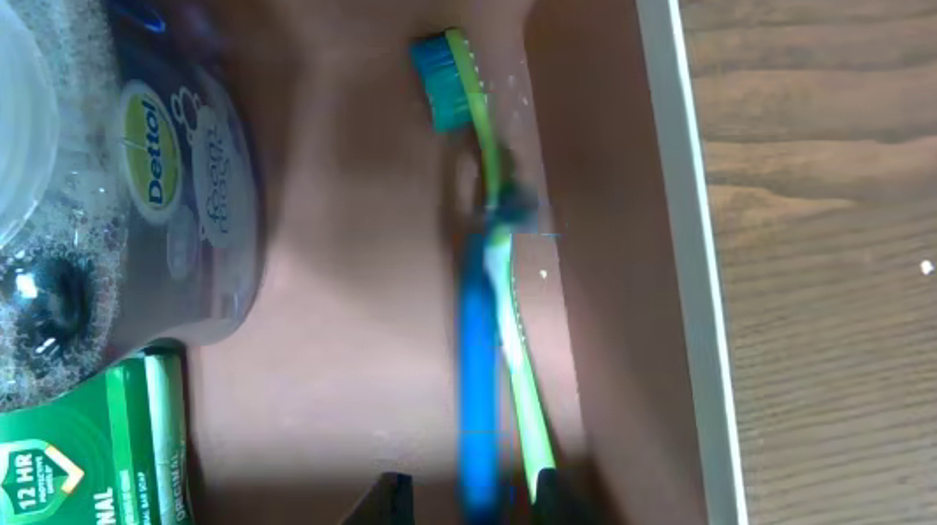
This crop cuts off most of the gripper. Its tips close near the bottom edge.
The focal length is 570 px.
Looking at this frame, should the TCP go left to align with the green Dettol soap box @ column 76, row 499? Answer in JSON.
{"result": true}
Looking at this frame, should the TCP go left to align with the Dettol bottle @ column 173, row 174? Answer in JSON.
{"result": true}
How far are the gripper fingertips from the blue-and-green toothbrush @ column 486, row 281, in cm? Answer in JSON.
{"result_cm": 10.1}
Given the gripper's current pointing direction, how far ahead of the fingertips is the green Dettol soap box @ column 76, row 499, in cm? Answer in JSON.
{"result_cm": 3.9}
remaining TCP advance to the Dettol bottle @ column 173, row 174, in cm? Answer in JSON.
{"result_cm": 3.5}
